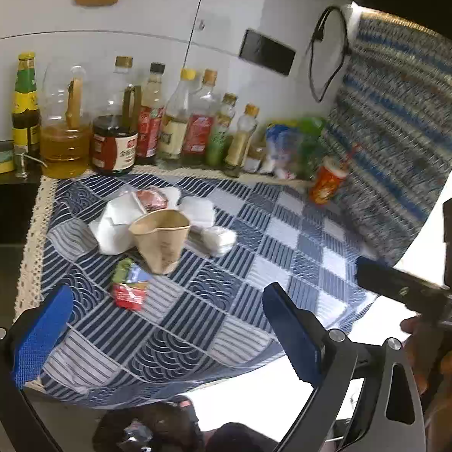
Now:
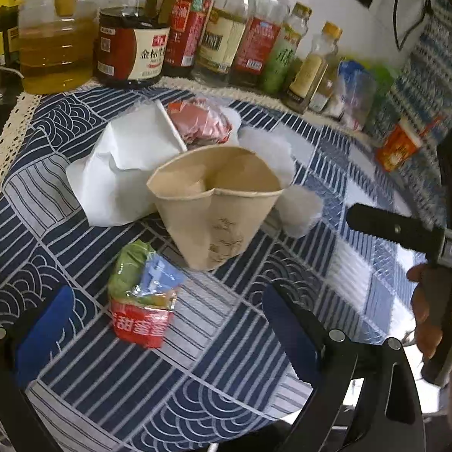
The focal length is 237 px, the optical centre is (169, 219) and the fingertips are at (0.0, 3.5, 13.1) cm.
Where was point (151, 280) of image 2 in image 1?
[132, 276]
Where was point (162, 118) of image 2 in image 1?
[133, 198]
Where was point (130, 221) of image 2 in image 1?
[122, 252]
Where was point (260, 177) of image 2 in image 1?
[182, 221]
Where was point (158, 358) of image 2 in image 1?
[139, 317]
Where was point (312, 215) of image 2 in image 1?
[227, 242]
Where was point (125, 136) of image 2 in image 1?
[117, 208]
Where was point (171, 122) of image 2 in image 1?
[138, 200]
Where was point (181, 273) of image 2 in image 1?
[148, 275]
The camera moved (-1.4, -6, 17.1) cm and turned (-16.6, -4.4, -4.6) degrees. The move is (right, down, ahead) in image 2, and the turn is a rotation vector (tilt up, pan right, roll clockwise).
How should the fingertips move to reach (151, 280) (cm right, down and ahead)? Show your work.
Same point in image 1: (132, 276)
Lens distortion: small
Without the rotation = (132, 276) rotated by (16.6, 4.4, 4.6) degrees = (150, 204)
Shift in y = 204 - 280 = -76 px
Pixels from centre = 204 - 219 = -15 px
Depth = (focal length · move down - pixels from centre · move ahead) / shift = (237 · (-6) - (-15) · 17.1) / (-76) = (-1422 - (-256.5)) / (-76) = -1165.5 / (-76) = 15.3 cm
Right of the camera = (x - centre x) · depth / focal length = (151 - 169) · 15.3 / 237 = -1.2 cm
Down from the camera = (y - centre y) · depth / focal length = (280 - 219) · 15.3 / 237 = 3.9 cm
From the fingertips = (right, down, depth) - fingertips = (-1.2, 3.9, 15.3) - (0.0, 3.5, 13.1) = (-1.2, 0.4, 2.2) cm
Between the fingers? no
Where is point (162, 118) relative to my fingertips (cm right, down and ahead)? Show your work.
Same point in image 1: (133, 198)
Lens distortion: small
Without the rotation = (133, 198) rotated by (16.6, 4.4, 4.6) degrees = (154, 123)
Shift in x = 154 - 162 = -8 px, too small to triangulate
Depth ≈ 14.7 cm
Right of the camera ≈ -0.5 cm
Down from the camera ≈ -6.7 cm
From the fingertips = (right, down, depth) - fingertips = (-0.5, -6.7, 14.7) - (0.0, 3.5, 13.1) = (-0.5, -10.2, 1.6) cm
Between the fingers? no
